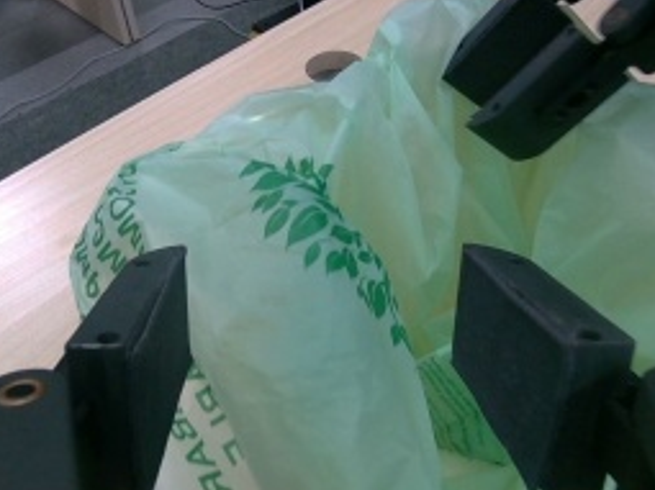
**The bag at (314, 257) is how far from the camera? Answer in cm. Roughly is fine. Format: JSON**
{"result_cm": 12}

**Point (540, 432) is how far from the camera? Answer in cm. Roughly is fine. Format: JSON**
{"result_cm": 8}

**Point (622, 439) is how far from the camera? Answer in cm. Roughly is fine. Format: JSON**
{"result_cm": 7}

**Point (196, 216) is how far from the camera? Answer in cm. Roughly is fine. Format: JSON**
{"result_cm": 14}

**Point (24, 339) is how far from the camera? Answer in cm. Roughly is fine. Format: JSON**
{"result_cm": 30}

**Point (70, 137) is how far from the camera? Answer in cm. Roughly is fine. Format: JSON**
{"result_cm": 139}

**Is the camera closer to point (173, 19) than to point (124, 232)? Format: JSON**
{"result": false}

